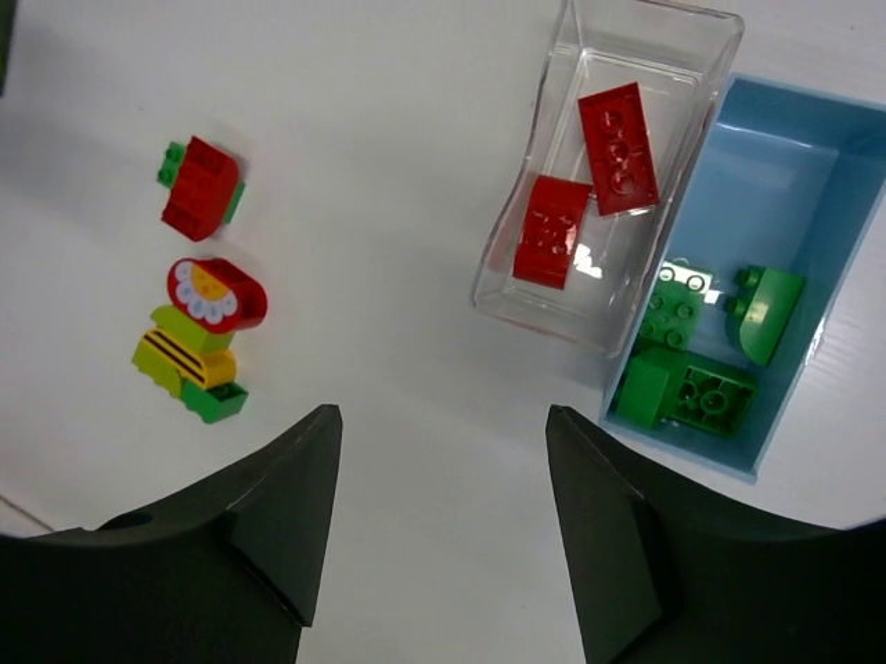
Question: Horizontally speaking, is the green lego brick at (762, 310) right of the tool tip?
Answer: Yep.

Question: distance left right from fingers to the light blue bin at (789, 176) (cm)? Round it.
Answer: My estimate is 18 centimeters to the right.

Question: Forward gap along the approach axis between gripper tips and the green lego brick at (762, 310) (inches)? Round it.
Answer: Roughly 4 inches ahead of the tips.

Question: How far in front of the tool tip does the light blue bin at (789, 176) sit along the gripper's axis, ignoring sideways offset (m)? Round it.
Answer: Something like 0.17 meters.

